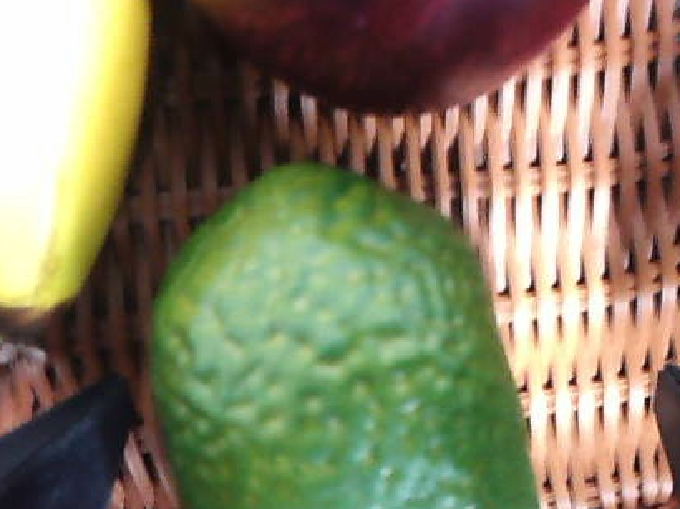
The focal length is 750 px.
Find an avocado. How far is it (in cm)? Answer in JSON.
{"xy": [337, 400], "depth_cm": 9.0}
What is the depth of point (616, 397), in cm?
15.7
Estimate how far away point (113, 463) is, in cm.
11.6
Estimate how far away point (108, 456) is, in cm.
11.3
